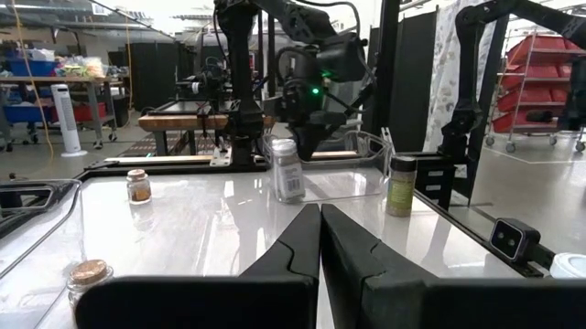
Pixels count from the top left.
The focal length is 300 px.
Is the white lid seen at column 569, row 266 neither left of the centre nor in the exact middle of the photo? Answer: yes
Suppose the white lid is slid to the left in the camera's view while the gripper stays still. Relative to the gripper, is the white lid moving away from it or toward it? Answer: toward it
